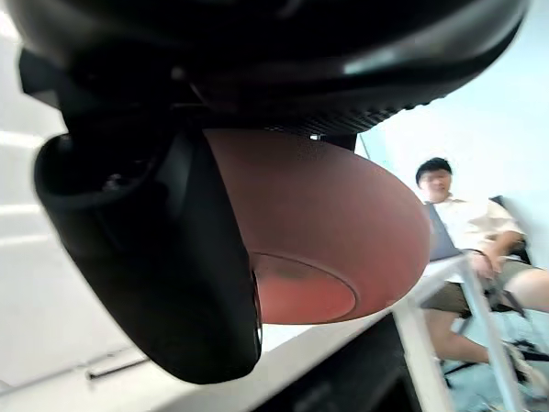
Relative to the camera, the spot at <211, 411> is deeper than the spot at <267, 316> by 6.8 centimetres.
The straight-line distance between the spot at <365, 275> and the spot at <267, 316> is 7.9 centimetres.
The spot at <365, 275> has a depth from the camera of 9.2 centimetres.
In camera coordinates, the spot at <388, 90> has a depth of 5.6 centimetres.
The distance between the camera and the spot at <381, 183> comes out to 8.9 centimetres.
The real-world distance between the spot at <391, 290> and the spot at <381, 183> is approximately 4.2 centimetres.
In camera coordinates, the spot at <351, 239> has a depth of 8.6 centimetres.
